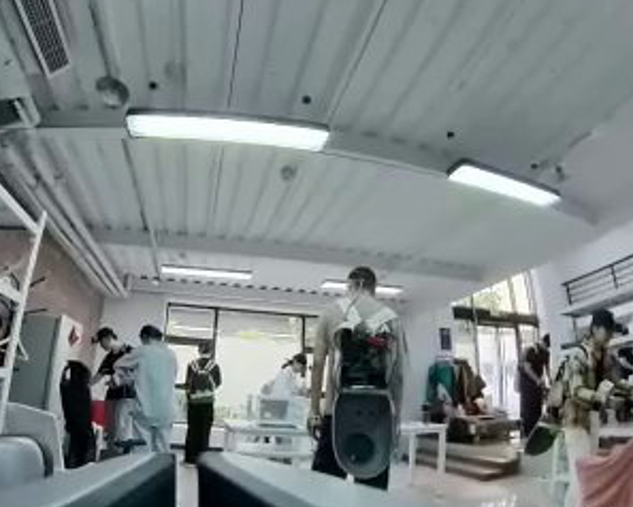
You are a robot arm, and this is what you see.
does the spot at pixel (73,111) sit closer to the lens than the spot at pixel (92,177) does
=> Yes
Which object lies further away from the lens, the spot at pixel (339,45) or the spot at pixel (261,326)?
=> the spot at pixel (261,326)
What is the distance between the camera and the spot at pixel (265,427)? Roughly is fine.
=> Somewhere near 2.4m.
What's the camera depth reading for the spot at pixel (261,5)? Roughly is fine.
=> Close to 1.6m.
Distance of the spot at pixel (352,309) from the lens? Roughly is fine.
=> The camera is 1.9m from the spot at pixel (352,309).
